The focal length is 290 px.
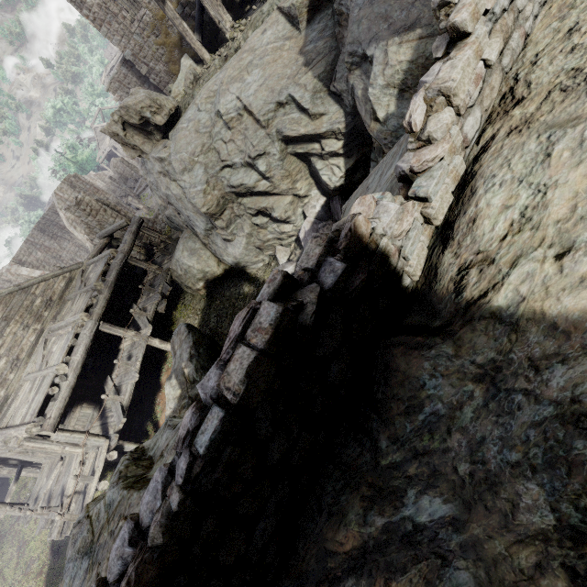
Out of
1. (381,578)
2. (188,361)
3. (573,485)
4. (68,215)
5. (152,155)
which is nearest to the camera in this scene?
(573,485)

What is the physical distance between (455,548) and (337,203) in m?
9.11

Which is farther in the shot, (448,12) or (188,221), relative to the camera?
(188,221)

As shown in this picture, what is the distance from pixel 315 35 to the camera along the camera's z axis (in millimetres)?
8016

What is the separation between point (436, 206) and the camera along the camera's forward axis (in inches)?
69.6

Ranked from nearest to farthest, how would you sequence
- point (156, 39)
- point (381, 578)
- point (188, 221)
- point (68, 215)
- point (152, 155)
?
1. point (381, 578)
2. point (152, 155)
3. point (188, 221)
4. point (156, 39)
5. point (68, 215)

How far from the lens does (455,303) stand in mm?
1532

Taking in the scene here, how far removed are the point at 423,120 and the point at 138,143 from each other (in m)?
14.9

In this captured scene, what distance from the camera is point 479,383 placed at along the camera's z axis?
1.31 meters

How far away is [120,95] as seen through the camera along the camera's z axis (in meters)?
26.3

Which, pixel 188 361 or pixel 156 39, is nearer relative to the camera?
pixel 188 361

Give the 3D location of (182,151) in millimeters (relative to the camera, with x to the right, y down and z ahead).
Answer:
(-4183, -5364, 11109)

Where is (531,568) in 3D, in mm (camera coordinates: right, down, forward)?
(860, 993, 1061)

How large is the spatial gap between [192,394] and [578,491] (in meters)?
8.68

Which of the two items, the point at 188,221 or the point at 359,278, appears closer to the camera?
the point at 359,278

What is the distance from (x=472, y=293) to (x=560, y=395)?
21.9 inches

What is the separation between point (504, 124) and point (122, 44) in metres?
30.2

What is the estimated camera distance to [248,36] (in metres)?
9.91

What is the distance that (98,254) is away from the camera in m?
16.9

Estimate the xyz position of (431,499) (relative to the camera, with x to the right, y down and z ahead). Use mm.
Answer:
(623, 929, 1324)

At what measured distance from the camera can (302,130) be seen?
8414 millimetres

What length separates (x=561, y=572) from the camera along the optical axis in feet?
3.35

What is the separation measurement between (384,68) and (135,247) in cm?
1766
